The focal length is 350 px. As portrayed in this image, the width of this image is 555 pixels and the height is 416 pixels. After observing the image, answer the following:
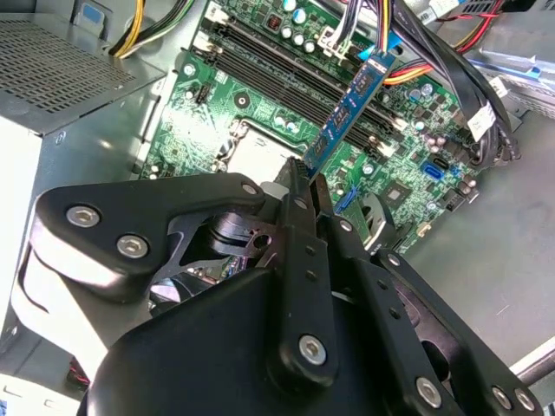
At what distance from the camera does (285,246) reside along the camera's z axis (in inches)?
3.72

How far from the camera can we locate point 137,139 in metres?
0.272

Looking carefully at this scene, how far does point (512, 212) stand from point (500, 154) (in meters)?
0.042

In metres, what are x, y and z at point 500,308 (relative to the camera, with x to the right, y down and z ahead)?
(0.143, 0.066, 0.217)

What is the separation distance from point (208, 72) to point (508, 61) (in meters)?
0.185

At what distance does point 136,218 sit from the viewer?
3.17 inches

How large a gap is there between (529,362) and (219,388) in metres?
0.170

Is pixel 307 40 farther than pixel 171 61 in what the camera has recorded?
No

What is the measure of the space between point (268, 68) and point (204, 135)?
0.073 metres

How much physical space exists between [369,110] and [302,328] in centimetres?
21.0

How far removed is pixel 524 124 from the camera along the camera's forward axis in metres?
0.262

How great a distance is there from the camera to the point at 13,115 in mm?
129

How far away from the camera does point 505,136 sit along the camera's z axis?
20.3 centimetres

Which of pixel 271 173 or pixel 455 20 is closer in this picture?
pixel 455 20

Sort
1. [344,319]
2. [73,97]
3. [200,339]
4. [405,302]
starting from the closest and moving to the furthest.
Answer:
[200,339]
[344,319]
[405,302]
[73,97]

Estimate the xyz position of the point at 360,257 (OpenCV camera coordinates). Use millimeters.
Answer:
(28, 18, 115)

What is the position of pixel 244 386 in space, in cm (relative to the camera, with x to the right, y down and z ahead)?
(-0.6, 3.2, 6.1)

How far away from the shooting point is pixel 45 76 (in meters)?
0.166

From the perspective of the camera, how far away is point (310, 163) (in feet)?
0.539

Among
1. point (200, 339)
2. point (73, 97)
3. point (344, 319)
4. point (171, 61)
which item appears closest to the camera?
point (200, 339)

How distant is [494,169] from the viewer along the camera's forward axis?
0.877 feet

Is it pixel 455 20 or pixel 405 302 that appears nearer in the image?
pixel 405 302

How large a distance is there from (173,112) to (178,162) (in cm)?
4.2
